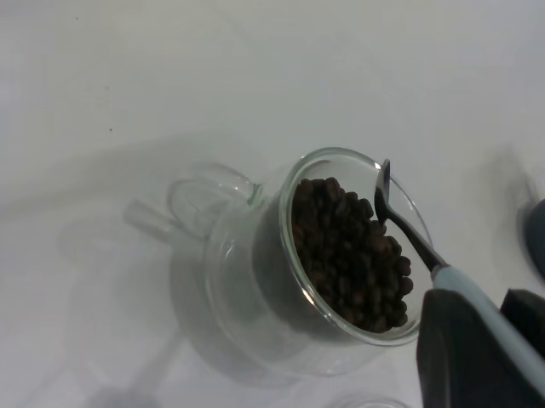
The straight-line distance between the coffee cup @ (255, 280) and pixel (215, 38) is 187 mm.
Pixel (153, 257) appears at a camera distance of 259 mm.
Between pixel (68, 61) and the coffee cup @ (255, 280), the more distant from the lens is pixel (68, 61).
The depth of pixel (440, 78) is 506 mm.
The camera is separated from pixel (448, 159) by 452 mm.
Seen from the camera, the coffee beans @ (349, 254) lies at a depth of 230 mm.
